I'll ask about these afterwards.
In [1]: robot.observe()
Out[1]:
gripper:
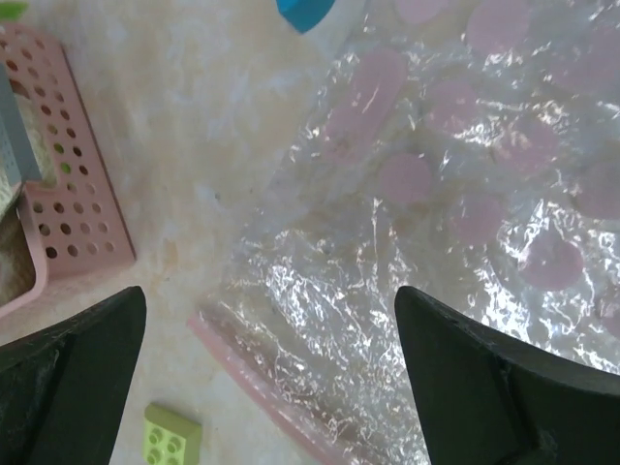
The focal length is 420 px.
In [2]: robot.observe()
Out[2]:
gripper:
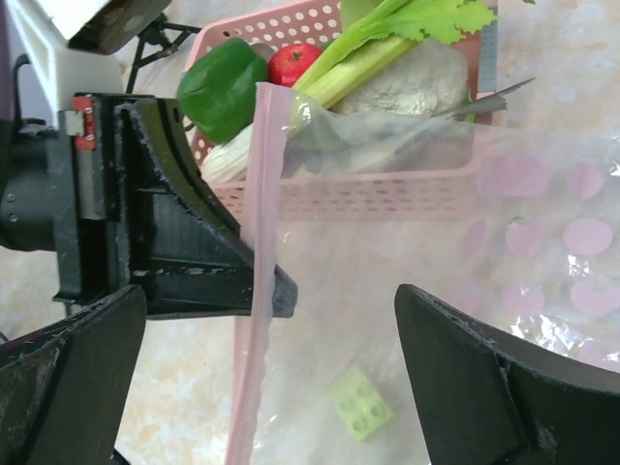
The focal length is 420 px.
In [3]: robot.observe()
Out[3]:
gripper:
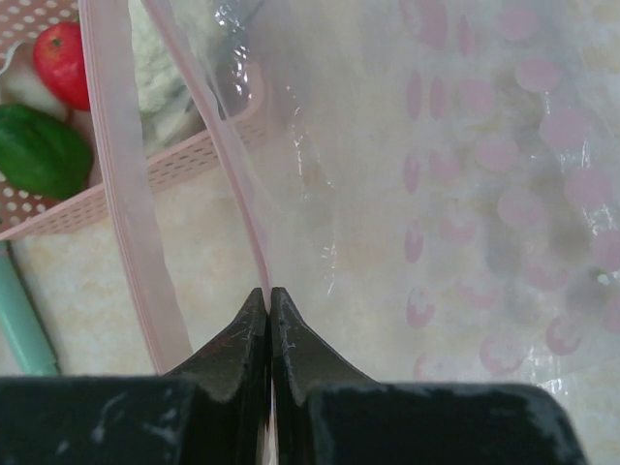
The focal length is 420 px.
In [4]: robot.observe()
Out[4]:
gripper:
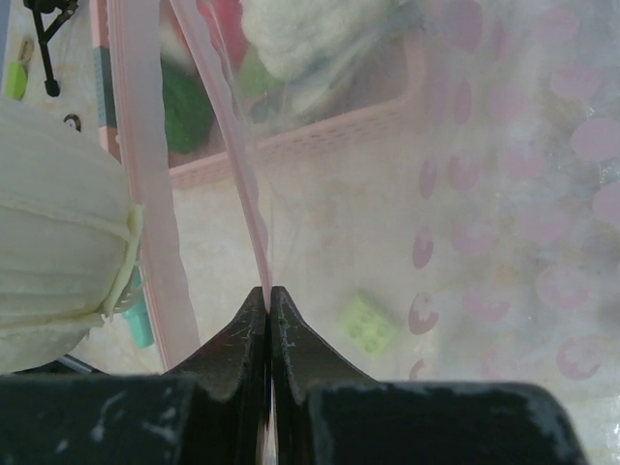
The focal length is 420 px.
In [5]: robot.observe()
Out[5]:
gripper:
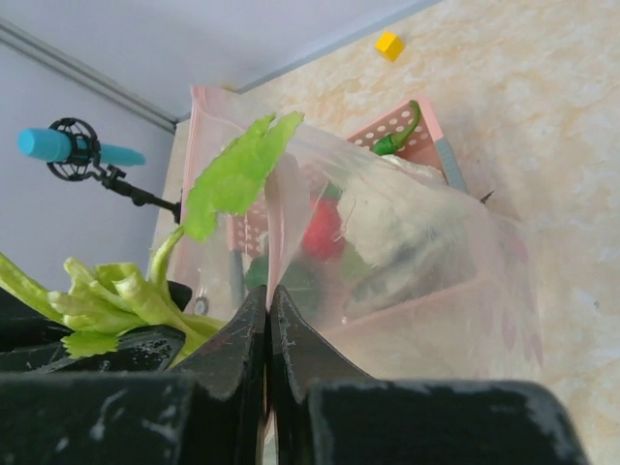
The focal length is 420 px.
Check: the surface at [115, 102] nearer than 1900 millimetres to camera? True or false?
true
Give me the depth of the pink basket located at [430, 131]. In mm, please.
roughly 416 millimetres
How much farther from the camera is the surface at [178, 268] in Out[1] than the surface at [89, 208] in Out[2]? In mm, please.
126 millimetres
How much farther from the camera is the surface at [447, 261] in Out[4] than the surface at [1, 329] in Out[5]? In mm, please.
148 millimetres
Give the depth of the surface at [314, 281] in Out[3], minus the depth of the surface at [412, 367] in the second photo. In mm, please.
220 millimetres
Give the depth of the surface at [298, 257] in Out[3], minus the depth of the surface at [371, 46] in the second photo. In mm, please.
56 millimetres
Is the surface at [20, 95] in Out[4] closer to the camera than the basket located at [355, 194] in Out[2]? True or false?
false
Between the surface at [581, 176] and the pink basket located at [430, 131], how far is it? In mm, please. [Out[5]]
roughly 143 millimetres
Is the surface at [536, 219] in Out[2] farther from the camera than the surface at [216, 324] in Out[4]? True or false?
false
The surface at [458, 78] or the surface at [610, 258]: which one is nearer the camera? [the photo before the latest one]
the surface at [610, 258]
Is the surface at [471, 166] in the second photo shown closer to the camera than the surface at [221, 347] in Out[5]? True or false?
false
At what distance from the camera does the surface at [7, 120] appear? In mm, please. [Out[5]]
roughly 703 millimetres
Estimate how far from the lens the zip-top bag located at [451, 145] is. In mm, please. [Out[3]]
roughly 332 millimetres
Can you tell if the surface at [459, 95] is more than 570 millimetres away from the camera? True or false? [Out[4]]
false
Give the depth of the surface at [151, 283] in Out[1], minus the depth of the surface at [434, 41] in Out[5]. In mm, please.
-250 millimetres
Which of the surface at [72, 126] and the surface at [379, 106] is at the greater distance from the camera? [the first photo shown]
the surface at [72, 126]
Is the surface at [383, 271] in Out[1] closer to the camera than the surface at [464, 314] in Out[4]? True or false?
true
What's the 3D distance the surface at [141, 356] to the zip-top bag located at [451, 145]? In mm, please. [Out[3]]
roughly 341 millimetres
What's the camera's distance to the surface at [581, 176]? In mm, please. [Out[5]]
roughly 402 millimetres
